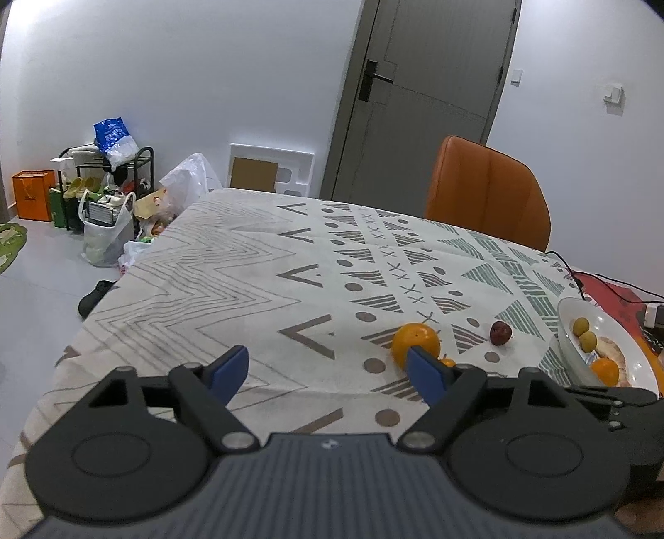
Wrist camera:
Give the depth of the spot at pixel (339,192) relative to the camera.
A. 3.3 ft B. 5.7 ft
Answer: B
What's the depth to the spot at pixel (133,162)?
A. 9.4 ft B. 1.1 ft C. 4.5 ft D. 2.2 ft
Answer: C
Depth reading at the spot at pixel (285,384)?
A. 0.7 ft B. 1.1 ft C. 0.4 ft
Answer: A
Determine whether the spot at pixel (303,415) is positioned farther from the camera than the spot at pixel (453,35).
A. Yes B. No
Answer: B
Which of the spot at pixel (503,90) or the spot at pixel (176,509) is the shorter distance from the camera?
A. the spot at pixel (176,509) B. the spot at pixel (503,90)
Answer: A
